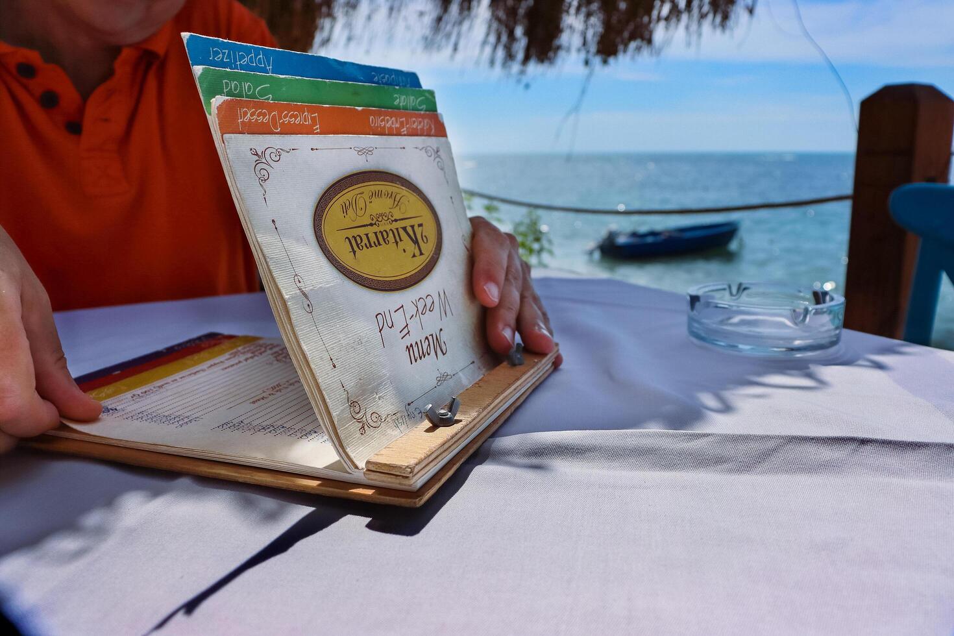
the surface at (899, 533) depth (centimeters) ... 34.7
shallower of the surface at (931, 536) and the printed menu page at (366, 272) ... surface at (931, 536)
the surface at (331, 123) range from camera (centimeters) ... 44.5
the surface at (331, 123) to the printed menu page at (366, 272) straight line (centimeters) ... 9.4
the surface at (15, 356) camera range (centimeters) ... 40.0
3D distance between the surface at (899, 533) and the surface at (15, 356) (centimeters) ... 45.5
